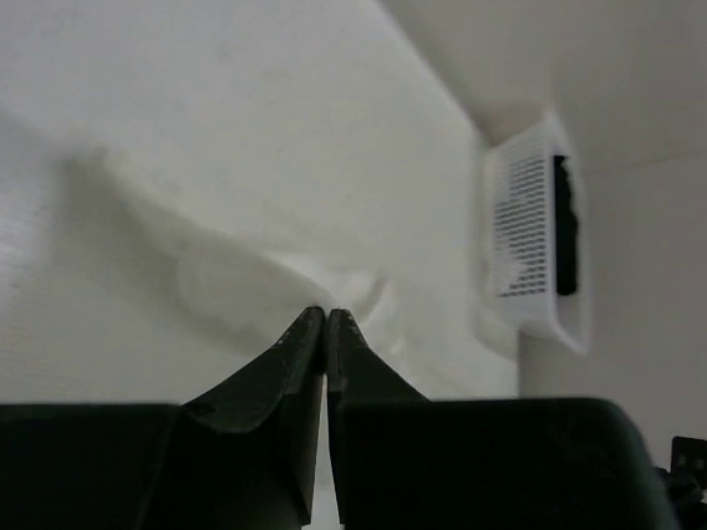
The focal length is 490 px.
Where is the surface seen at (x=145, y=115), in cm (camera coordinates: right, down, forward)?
(-13.0, -9.4, 29.8)

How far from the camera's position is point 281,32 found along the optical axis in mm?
410

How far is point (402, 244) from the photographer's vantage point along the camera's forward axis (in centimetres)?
54.6

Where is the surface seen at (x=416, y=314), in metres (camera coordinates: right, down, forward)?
(0.071, 0.056, 0.556)

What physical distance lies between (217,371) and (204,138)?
160 mm

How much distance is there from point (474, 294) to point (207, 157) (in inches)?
18.66

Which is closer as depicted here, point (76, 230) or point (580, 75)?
point (76, 230)

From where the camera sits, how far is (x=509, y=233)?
0.73 m

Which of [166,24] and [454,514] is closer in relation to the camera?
[454,514]

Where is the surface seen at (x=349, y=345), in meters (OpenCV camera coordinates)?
(-0.001, 0.018, 0.109)

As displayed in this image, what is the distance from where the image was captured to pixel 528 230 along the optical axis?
2.328ft

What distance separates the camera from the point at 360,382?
8.7 cm

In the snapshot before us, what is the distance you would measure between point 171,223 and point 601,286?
0.78 m

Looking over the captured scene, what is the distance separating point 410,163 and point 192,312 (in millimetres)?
351

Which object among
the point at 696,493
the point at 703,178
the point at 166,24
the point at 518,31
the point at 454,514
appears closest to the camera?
the point at 454,514

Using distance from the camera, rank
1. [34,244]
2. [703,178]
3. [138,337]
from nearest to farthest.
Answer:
[34,244] → [138,337] → [703,178]

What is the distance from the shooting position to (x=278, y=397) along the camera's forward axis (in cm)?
8.0

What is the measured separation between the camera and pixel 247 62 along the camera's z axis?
0.38 metres

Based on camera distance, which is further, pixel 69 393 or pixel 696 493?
pixel 696 493

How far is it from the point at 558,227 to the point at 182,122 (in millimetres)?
695

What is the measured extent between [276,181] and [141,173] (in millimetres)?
119

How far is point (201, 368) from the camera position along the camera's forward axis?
31.4 cm

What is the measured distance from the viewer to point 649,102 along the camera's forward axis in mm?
708
